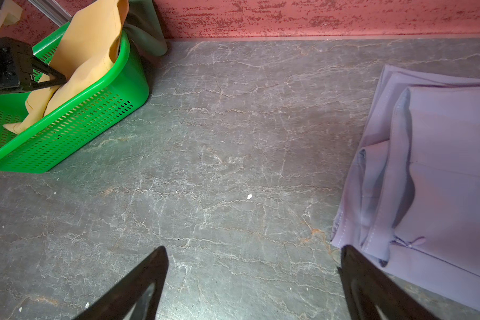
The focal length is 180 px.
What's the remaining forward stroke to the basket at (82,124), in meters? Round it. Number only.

0.26

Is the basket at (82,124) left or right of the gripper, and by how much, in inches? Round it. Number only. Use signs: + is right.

-13

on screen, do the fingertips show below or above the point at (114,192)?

below

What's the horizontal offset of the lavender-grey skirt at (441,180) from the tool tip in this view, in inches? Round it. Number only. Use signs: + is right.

7

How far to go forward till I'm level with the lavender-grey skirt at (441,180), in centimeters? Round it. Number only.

8

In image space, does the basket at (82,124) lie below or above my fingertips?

above

